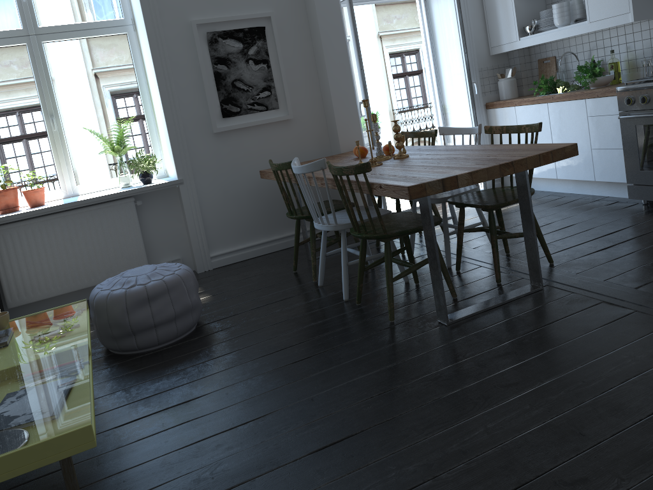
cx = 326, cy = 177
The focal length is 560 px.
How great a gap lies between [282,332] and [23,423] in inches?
294

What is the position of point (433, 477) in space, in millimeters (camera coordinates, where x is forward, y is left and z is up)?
(1649, -314, -879)

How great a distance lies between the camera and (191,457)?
77.6 inches

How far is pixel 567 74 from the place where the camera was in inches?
206

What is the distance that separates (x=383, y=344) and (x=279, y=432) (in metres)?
0.74

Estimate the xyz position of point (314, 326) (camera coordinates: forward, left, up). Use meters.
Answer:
(2.95, 0.06, -0.78)

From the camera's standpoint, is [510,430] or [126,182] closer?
[510,430]

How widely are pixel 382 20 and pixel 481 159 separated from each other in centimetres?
1223

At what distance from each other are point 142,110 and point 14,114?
951mm

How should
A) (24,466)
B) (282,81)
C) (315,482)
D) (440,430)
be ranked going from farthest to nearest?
(282,81), (440,430), (315,482), (24,466)

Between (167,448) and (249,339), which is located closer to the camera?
(167,448)

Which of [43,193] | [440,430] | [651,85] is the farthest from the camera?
[43,193]

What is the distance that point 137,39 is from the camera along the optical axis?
4704mm

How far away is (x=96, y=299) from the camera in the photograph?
3029mm

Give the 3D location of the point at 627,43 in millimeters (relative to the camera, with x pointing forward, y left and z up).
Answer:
(4614, -2476, 1108)

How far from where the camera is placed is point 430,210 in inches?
103

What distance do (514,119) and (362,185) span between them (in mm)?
2958

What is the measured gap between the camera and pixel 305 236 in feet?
13.9

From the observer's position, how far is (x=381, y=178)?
2841 mm

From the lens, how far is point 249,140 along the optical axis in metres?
4.63

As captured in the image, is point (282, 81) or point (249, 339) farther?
point (282, 81)

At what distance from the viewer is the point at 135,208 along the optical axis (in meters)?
4.32

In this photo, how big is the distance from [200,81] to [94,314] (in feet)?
6.79
